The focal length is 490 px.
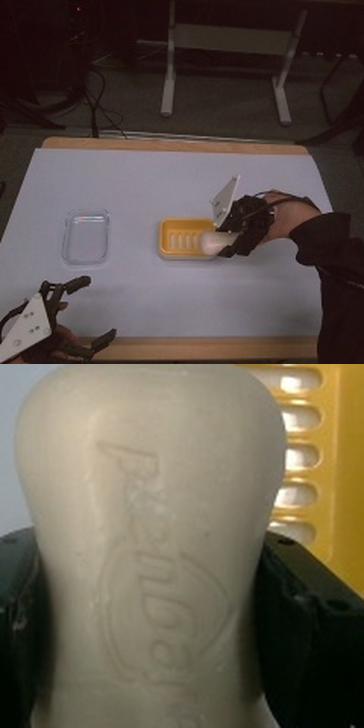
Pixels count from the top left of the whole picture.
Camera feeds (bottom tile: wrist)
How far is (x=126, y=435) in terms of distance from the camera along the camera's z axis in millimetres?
67

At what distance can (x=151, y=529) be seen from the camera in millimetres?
68

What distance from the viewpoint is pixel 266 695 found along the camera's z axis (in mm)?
83

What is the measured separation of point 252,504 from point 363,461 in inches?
6.45

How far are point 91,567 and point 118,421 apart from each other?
2.1 cm

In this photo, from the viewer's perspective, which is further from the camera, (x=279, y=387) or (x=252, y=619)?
(x=279, y=387)

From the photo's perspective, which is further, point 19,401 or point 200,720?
point 19,401

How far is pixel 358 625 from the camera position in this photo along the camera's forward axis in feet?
0.240

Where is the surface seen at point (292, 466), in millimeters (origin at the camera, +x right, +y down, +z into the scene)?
(48, -35, 228)

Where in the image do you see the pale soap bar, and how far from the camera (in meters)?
(156, 569), 0.068 meters

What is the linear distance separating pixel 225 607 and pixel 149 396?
0.032 m

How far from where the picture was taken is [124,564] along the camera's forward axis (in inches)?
2.70

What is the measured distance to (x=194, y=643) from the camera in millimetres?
70

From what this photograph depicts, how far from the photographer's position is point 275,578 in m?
0.083

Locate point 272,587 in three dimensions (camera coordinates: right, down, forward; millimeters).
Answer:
(14, 7, 83)

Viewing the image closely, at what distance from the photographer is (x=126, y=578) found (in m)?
0.069
